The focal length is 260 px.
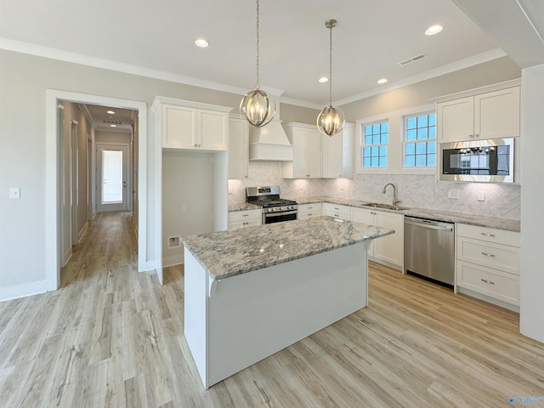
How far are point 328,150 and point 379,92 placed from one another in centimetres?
134

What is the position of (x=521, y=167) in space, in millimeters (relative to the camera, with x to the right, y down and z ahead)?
(2286, -331, 2396)

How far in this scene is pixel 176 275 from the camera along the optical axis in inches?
152

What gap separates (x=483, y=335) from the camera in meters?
2.43

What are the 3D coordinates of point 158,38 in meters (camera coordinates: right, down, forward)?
(-1.28, -1.87, 2.95)

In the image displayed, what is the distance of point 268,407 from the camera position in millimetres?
1682

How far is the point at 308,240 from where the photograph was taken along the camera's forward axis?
2219 mm

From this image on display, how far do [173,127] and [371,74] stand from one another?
3.06m

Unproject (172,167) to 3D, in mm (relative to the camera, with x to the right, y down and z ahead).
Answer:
(-1581, -577, 4176)

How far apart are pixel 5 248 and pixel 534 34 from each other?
17.6ft

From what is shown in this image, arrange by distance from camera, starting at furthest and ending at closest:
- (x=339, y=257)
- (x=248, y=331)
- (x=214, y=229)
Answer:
(x=214, y=229), (x=339, y=257), (x=248, y=331)

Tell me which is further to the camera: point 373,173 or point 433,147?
point 373,173

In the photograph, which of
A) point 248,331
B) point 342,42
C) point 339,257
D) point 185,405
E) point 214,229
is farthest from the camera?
point 214,229

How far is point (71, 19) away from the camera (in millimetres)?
2605

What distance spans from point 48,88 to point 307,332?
4.09 metres

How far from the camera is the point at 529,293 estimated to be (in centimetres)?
237

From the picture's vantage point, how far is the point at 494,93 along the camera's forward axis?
9.79 feet

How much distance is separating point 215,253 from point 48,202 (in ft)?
9.18

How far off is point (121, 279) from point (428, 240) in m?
4.27

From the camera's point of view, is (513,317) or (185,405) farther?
(513,317)

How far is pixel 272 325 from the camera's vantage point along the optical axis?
215cm

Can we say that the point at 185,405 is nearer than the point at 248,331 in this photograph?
Yes

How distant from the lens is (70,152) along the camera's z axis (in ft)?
15.5
